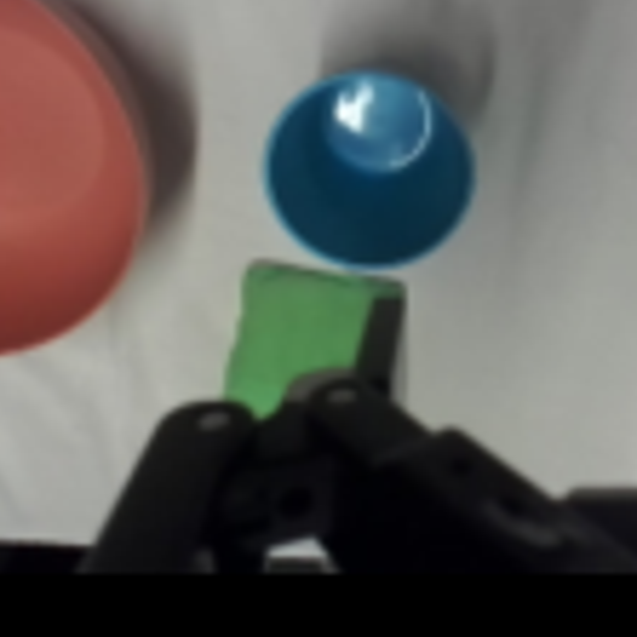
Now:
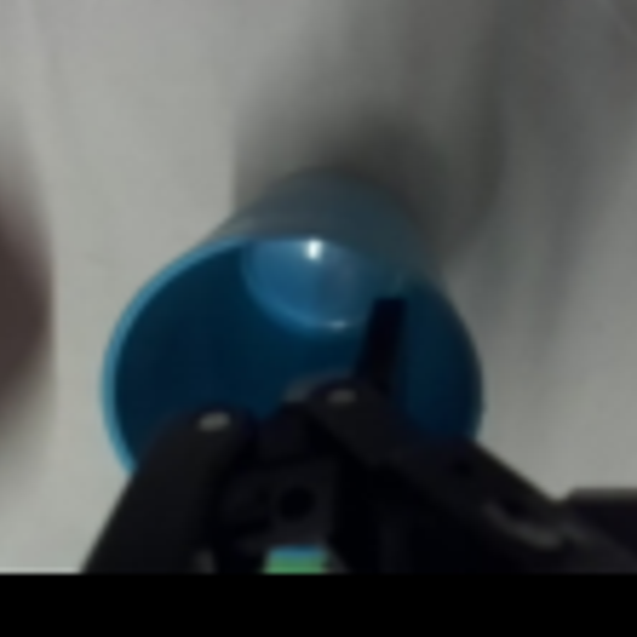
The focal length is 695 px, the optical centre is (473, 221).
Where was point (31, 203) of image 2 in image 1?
[189, 75]
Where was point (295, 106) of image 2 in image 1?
[362, 12]
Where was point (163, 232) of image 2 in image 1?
[273, 97]
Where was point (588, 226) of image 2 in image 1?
[554, 101]
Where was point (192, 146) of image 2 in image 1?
[294, 38]
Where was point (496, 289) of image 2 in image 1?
[492, 144]
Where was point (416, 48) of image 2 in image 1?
out of view
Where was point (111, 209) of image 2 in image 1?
[240, 80]
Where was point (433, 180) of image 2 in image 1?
[451, 66]
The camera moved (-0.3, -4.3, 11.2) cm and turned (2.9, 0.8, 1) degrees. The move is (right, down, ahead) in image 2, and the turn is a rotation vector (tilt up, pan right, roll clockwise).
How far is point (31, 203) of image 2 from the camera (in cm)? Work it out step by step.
Same point in image 1: (189, 75)
Lens distortion: small
Without the rotation = (189, 75) rotated by (-2.9, -0.8, -1) degrees = (178, 116)
Disparity in x = 178 - 31 = 147 px
Pixels from centre = 178 - 473 = -295 px
Depth = (focal length * move right - pixels from centre * move ahead) / disparity = (695 * (-0.3) - (-295) * 11.2) / 147 = (-208.5 - (-3304)) / 147 = 3095.5 / 147 = 21.1 cm
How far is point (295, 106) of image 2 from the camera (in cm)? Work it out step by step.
Same point in image 1: (362, 12)
Lens distortion: small
Without the rotation = (362, 12) rotated by (-2.9, -0.8, -1) degrees = (350, 51)
Disparity in x = 350 - 295 = 55 px
Pixels from centre = 350 - 473 = -123 px
Depth = (focal length * move right - pixels from centre * move ahead) / disparity = (695 * (-0.3) - (-123) * 11.2) / 55 = (-208.5 - (-1377.6)) / 55 = 1169.1 / 55 = 21.3 cm
